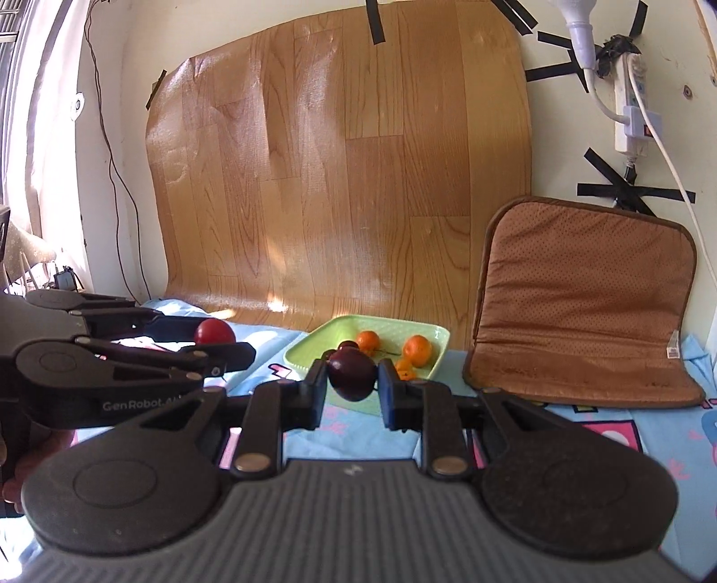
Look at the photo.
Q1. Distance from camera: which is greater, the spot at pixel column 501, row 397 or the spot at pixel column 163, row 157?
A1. spot at pixel column 163, row 157

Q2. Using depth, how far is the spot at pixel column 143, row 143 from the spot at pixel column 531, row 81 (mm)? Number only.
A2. 821

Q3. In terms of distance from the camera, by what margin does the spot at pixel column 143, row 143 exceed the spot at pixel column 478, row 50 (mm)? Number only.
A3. 286

